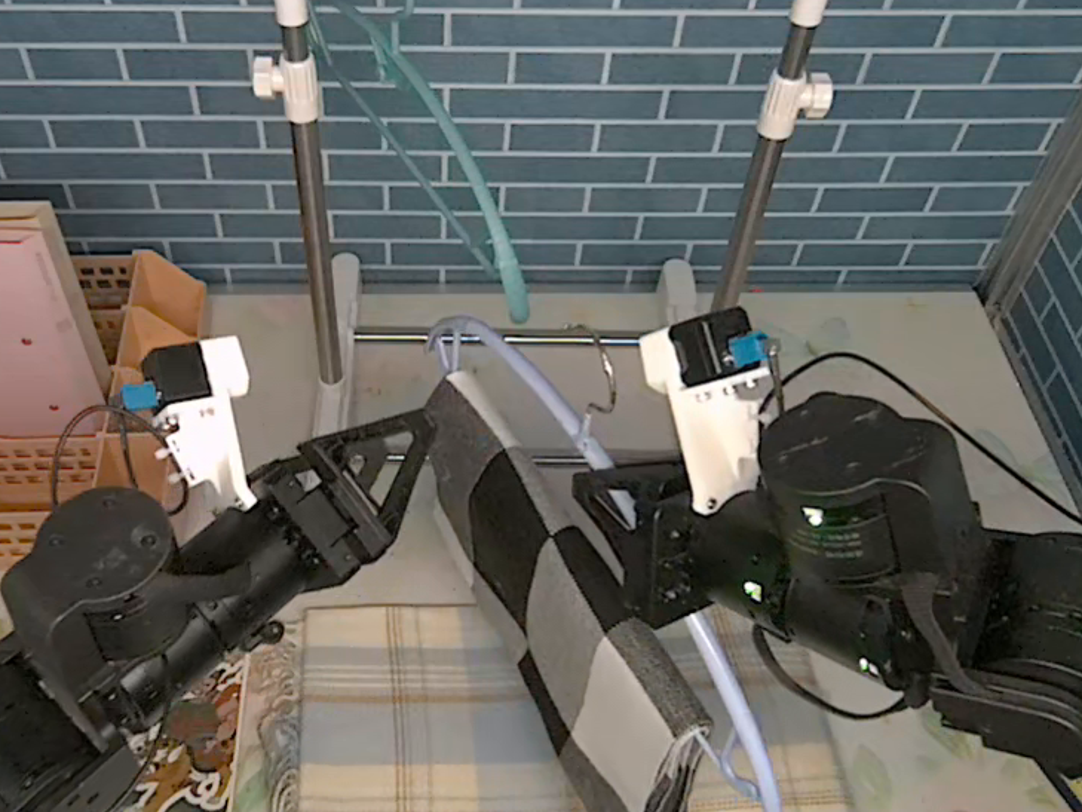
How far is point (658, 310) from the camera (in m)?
1.200
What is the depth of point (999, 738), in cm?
41.6
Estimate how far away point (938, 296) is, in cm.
125.5
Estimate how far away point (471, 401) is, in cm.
76.0
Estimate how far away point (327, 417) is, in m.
1.070
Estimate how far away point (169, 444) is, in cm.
54.9
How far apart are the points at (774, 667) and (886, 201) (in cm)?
79.0
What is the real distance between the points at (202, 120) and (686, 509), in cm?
75.5
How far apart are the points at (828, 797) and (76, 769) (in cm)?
62.5
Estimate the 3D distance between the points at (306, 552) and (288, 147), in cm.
43.1
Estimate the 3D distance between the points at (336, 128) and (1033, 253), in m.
0.819
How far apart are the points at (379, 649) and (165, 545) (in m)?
0.523
